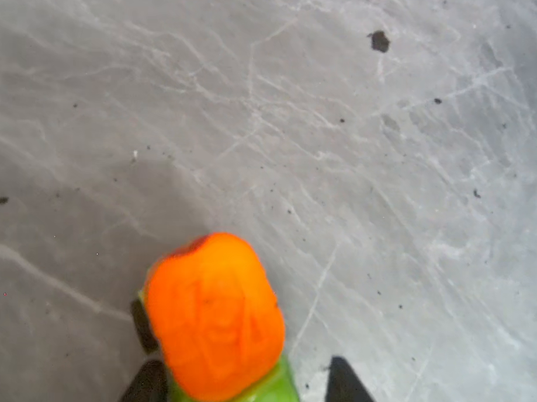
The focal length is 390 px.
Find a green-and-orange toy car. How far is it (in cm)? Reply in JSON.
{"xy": [207, 313], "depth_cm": 7.9}
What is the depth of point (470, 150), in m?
0.139
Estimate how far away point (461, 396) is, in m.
0.126
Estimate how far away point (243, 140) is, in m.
0.121
